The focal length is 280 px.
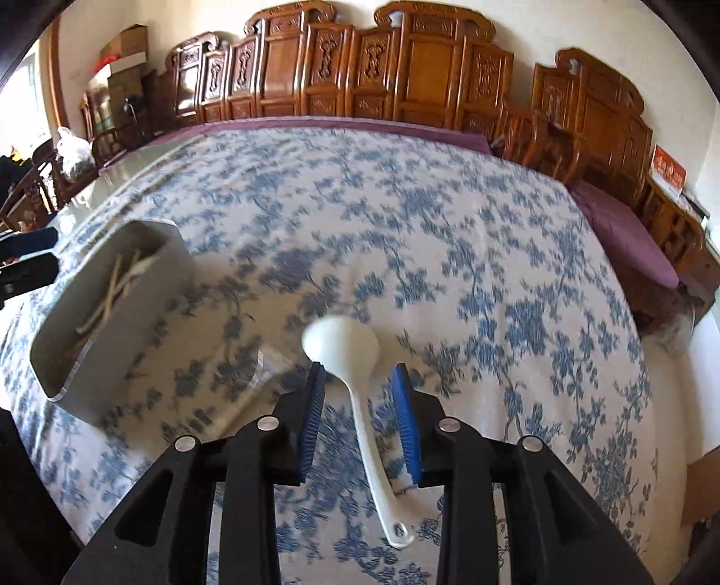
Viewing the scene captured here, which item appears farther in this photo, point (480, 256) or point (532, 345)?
point (480, 256)

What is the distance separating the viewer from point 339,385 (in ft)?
0.616

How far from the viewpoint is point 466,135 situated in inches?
35.84

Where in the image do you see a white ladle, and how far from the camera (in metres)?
[360, 405], 0.168 metres

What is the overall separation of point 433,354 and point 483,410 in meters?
0.059

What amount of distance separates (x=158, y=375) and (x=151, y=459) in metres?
0.072

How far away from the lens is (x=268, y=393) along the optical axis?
0.593 ft

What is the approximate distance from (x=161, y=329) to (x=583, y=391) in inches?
15.29

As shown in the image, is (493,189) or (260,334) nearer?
(260,334)

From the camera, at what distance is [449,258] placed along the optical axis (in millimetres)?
275

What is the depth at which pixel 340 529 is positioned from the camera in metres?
0.125

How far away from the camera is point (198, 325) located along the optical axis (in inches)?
8.43

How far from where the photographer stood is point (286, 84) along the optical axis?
1.001 meters

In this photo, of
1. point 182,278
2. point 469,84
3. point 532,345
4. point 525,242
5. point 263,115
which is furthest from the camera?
point 263,115

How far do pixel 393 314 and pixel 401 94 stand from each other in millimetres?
1153

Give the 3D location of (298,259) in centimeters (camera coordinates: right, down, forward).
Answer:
(-5.9, -4.3, 26.7)

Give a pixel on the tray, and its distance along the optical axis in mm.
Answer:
(131,324), 176 mm

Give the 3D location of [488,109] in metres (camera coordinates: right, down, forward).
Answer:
(0.541, -0.811, 0.853)

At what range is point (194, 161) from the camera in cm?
46.8
